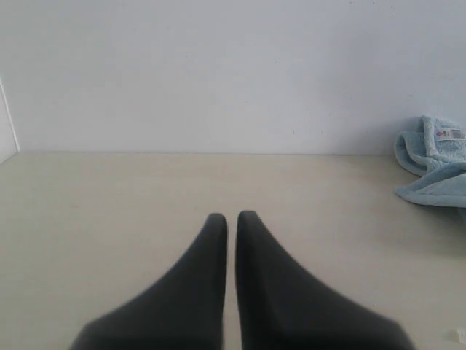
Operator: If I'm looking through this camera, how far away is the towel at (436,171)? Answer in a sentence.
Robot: The z-distance from the camera to the towel at (436,171) is 517 millimetres.
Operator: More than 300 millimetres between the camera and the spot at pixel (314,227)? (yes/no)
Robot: Yes.
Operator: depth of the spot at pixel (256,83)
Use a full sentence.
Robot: The camera's distance to the spot at pixel (256,83) comes out to 589 millimetres.
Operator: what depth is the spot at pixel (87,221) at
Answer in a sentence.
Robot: The range from the camera to the spot at pixel (87,221) is 467 millimetres.
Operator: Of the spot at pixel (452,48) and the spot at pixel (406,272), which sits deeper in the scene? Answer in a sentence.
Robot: Of the two, the spot at pixel (452,48) and the spot at pixel (406,272), the farther is the spot at pixel (452,48).
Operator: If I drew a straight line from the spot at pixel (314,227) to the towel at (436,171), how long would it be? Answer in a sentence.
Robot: From the spot at pixel (314,227) to the towel at (436,171) it is 211 millimetres.
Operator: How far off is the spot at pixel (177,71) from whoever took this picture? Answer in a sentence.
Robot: Seen from the camera, the spot at pixel (177,71) lies at a depth of 584 millimetres.
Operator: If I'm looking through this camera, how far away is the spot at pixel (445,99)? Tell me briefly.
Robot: The depth of the spot at pixel (445,99) is 589 millimetres.
